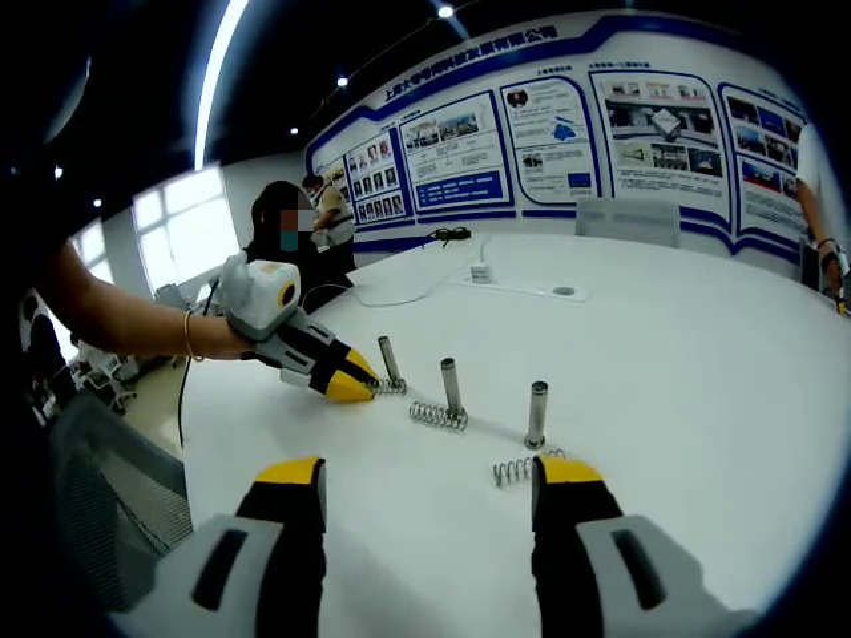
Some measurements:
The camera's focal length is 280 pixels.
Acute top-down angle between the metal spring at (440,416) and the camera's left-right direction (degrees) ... 24
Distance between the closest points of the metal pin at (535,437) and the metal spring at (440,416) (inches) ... 2.1
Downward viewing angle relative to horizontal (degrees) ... 23
